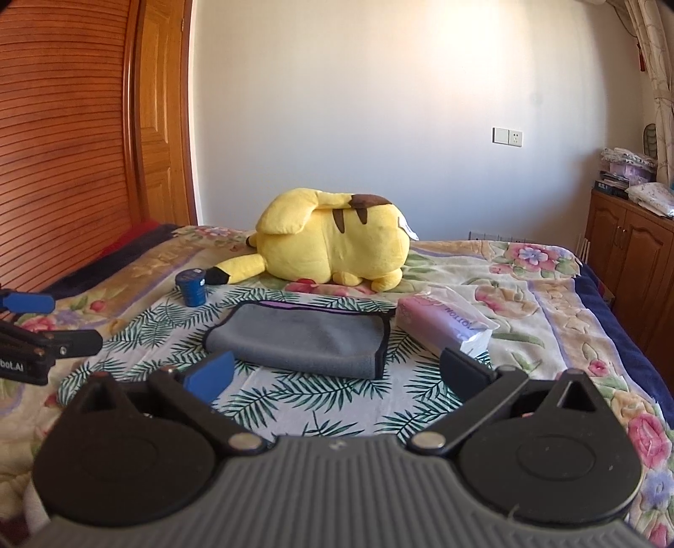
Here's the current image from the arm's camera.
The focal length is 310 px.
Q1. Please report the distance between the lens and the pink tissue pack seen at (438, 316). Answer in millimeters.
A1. 479

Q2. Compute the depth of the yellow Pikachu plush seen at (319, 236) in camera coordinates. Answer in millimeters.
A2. 737

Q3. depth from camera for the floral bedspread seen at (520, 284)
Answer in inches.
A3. 29.0

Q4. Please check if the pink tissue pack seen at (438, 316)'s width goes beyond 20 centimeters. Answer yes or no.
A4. No.

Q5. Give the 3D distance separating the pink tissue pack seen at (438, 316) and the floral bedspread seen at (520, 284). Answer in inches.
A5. 16.6

